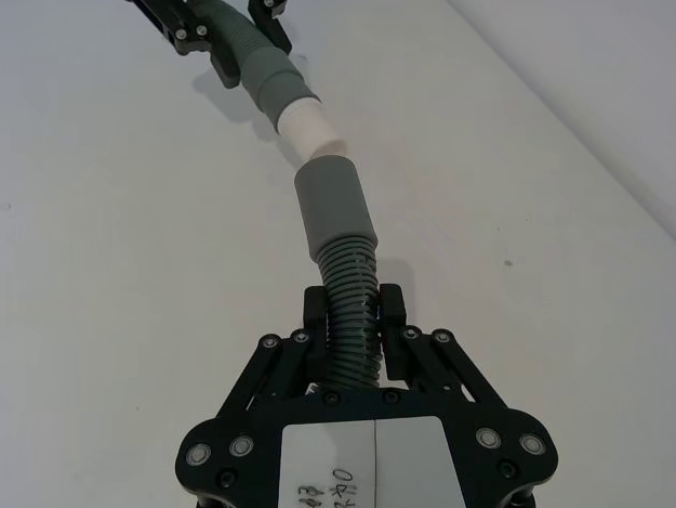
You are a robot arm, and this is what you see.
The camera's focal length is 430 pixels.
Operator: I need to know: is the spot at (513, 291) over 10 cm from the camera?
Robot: yes
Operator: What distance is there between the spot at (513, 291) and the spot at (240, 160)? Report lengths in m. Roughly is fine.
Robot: 0.18 m
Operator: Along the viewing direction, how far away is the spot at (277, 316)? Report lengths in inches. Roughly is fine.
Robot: 8 in
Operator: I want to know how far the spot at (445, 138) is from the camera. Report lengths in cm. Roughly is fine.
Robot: 30 cm
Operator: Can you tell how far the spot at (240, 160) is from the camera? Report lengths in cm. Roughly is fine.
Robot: 27 cm
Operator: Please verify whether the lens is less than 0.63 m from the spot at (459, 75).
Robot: yes
